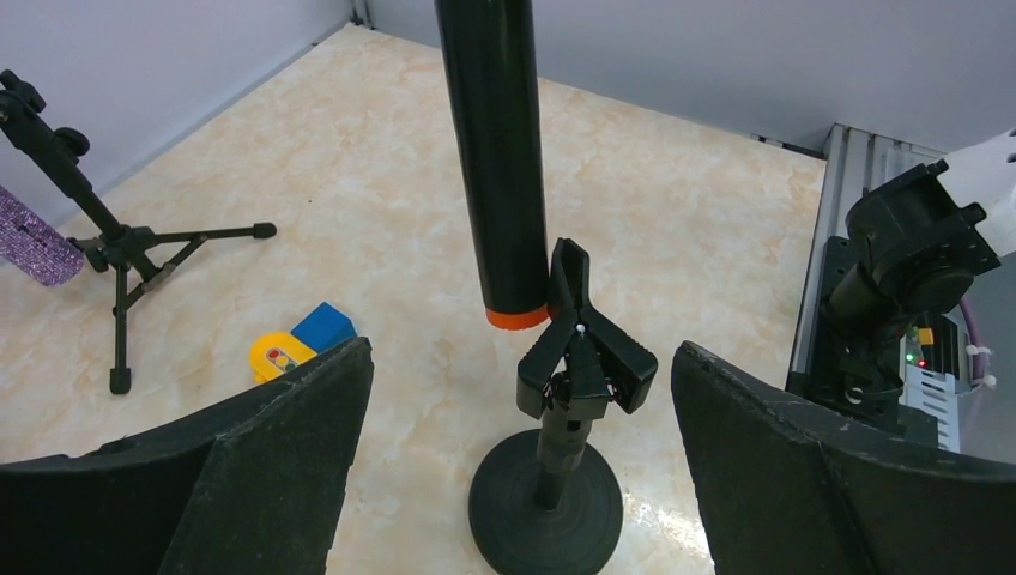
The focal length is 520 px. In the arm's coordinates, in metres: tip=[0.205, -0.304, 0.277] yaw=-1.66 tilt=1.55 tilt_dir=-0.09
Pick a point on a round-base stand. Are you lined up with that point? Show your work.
Round-base stand: pixel (534, 539)
Going straight down, the gripper lands at: (518, 555)
Error right in the image: about 0.011 m
Error up in the image: about 0.009 m
Image right, in the arm's axes = (cos(yaw), sin(yaw)) = (cos(-1.66), sin(-1.66)) = (-0.089, -0.996)
Image up, in the arm's axes = (-sin(yaw), cos(yaw)) = (0.996, -0.089)
Move = error right * image right + error up * image up = 0.011 * (-0.089, -0.996) + 0.009 * (0.996, -0.089) = (0.008, -0.012) m
New position = tip + move = (0.205, -0.304) + (0.008, -0.012) = (0.213, -0.316) m
Distance to move = sqrt(0.008^2 + (-0.012)^2) = 0.014 m
Lined up (within 0.02 m)? 0.014 < 0.02, so yes
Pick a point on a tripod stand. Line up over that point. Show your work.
Tripod stand: pixel (54, 149)
Going straight down, the gripper lands at: (518, 555)
Error right in the image: about -0.324 m
Error up in the image: about 0.223 m
Image right, in the arm's axes = (cos(yaw), sin(yaw)) = (cos(-1.66), sin(-1.66)) = (-0.089, -0.996)
Image up, in the arm's axes = (-sin(yaw), cos(yaw)) = (0.996, -0.089)
Move = error right * image right + error up * image up = -0.324 * (-0.089, -0.996) + 0.223 * (0.996, -0.089) = (0.251, 0.303) m
New position = tip + move = (0.205, -0.304) + (0.251, 0.303) = (0.456, -0.001) m
Distance to move = sqrt(0.251^2 + 0.303^2) = 0.393 m
Lined up before moving (within 0.02 m)? 0.393 >= 0.02, so no
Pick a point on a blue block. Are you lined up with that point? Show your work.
Blue block: pixel (326, 328)
Going straight down, the gripper lands at: (518, 555)
Error right in the image: about -0.156 m
Error up in the image: about 0.162 m
Image right, in the arm's axes = (cos(yaw), sin(yaw)) = (cos(-1.66), sin(-1.66)) = (-0.089, -0.996)
Image up, in the arm's axes = (-sin(yaw), cos(yaw)) = (0.996, -0.089)
Move = error right * image right + error up * image up = -0.156 * (-0.089, -0.996) + 0.162 * (0.996, -0.089) = (0.175, 0.141) m
New position = tip + move = (0.205, -0.304) + (0.175, 0.141) = (0.380, -0.163) m
Distance to move = sqrt(0.175^2 + 0.141^2) = 0.225 m
Lined up (within 0.02 m)? 0.225 >= 0.02, so no
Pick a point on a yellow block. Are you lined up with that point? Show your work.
Yellow block: pixel (280, 352)
Going straight down, the gripper lands at: (518, 555)
Error right in the image: about -0.188 m
Error up in the image: about 0.139 m
Image right, in the arm's axes = (cos(yaw), sin(yaw)) = (cos(-1.66), sin(-1.66)) = (-0.089, -0.996)
Image up, in the arm's axes = (-sin(yaw), cos(yaw)) = (0.996, -0.089)
Move = error right * image right + error up * image up = -0.188 * (-0.089, -0.996) + 0.139 * (0.996, -0.089) = (0.155, 0.175) m
New position = tip + move = (0.205, -0.304) + (0.155, 0.175) = (0.360, -0.129) m
Distance to move = sqrt(0.155^2 + 0.175^2) = 0.234 m
Lined up (within 0.02 m)? 0.234 >= 0.02, so no
